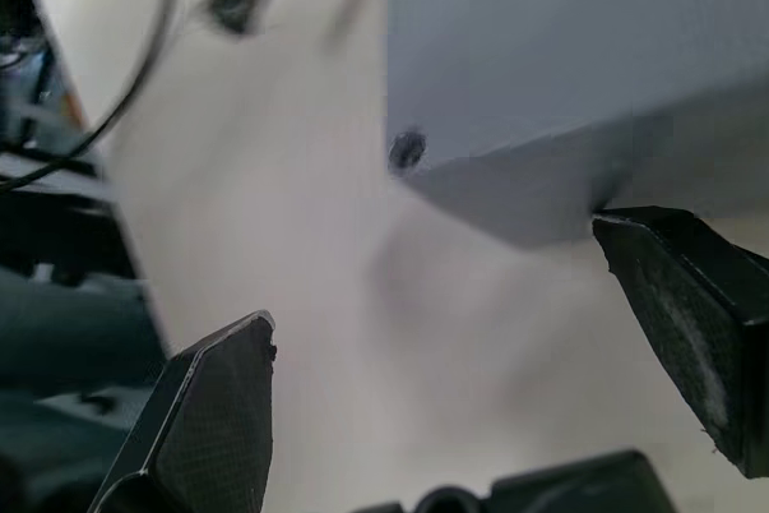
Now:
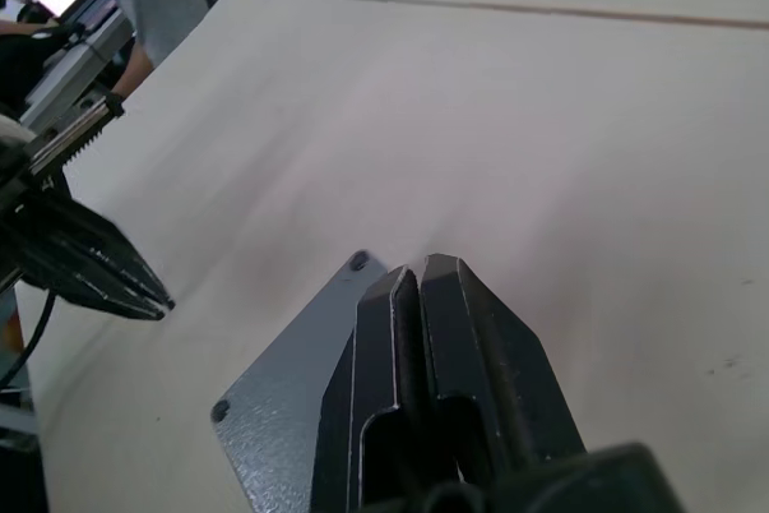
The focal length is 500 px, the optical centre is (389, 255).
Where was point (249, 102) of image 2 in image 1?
out of view
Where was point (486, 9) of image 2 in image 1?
out of view
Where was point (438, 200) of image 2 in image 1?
out of view
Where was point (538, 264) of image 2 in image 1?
out of view
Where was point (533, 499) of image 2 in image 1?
on the gripper
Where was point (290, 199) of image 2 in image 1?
out of view
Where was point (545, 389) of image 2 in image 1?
on the gripper
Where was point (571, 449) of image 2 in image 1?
on the gripper
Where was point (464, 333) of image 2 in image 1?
on the gripper
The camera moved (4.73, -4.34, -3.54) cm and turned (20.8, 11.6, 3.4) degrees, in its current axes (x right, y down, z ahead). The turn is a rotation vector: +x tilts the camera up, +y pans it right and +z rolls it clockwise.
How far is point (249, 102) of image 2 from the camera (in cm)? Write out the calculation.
Match in image 1: out of view, so can't triangulate
Estimated depth ~ 39.1 cm
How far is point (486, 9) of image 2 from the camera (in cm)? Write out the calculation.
Match in image 1: out of view, so can't triangulate
Estimated depth ~ 29.6 cm
